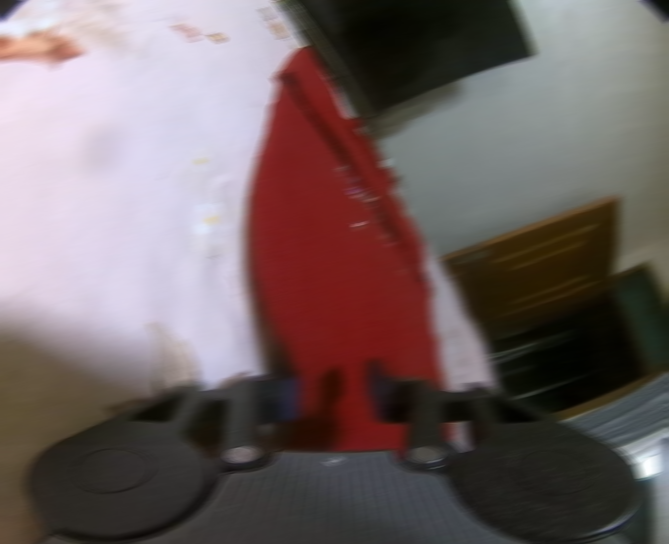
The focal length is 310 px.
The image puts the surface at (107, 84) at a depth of 77 millimetres.
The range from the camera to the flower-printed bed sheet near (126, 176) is 87 millimetres.
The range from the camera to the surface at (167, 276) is 99 millimetres.
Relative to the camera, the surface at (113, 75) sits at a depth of 79 millimetres.
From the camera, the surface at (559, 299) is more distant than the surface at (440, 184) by 322 millimetres.
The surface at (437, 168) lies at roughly 1427 millimetres from the camera.
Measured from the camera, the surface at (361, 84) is 932 millimetres away.
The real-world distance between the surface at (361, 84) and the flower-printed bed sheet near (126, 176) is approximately 1083 millimetres.
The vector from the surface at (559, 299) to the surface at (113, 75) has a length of 2399 millimetres.
